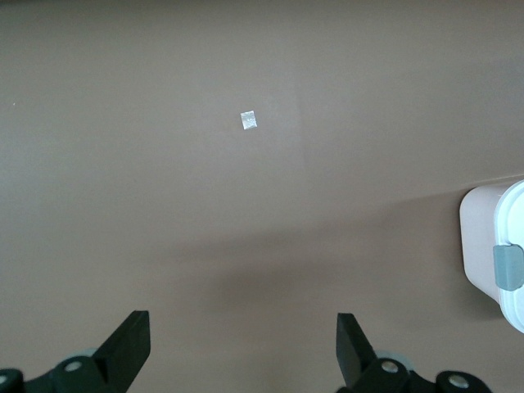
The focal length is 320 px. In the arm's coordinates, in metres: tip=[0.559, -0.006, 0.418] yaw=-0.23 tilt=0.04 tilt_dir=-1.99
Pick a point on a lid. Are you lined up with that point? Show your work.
Lid: at (508, 254)
Spot straight below the gripper: (260, 205)
Gap right in the image ~ 0.349 m
Gap up in the image ~ -0.056 m
Image right, in the arm's axes = (cos(yaw), sin(yaw)) = (cos(-0.23), sin(-0.23)) = (0.974, -0.228)
Image up, in the arm's axes = (-sin(yaw), cos(yaw)) = (0.228, 0.974)
Move = gap right * image right + gap up * image up = 0.349 * (0.974, -0.228) + (-0.056) * (0.228, 0.974) = (0.327, -0.134) m
New position = tip + move = (0.559, -0.006) + (0.327, -0.134) = (0.886, -0.140) m
Length of the move = sqrt(0.327**2 + (-0.134)**2) = 0.353 m
Lined up (within 0.02 m)? 0.353 >= 0.02, so no
